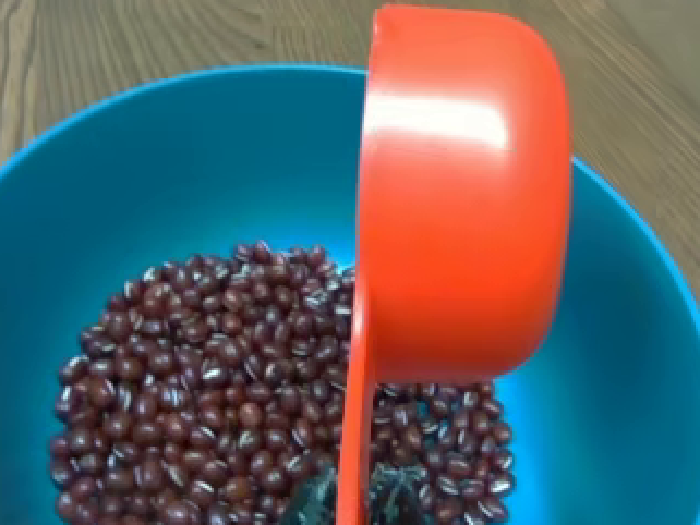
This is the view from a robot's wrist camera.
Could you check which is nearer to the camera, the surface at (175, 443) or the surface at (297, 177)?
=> the surface at (175, 443)
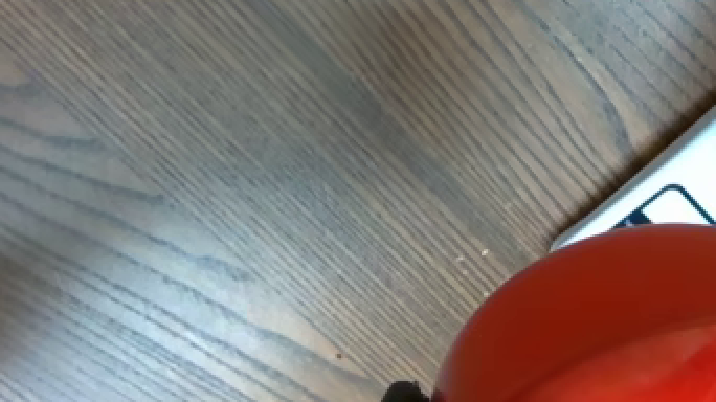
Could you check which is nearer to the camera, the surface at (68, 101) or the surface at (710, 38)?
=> the surface at (710, 38)
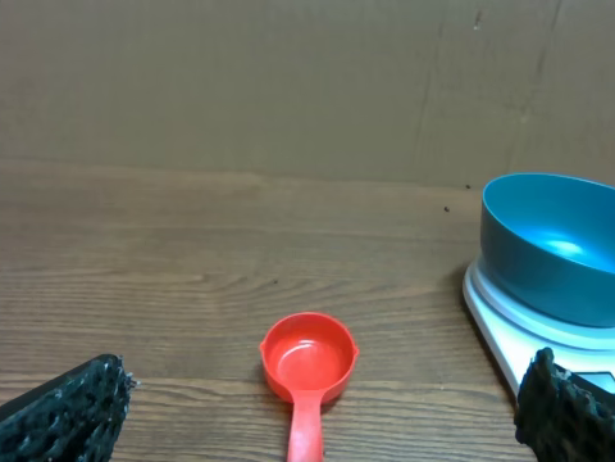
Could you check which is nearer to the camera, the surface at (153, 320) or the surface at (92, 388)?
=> the surface at (92, 388)
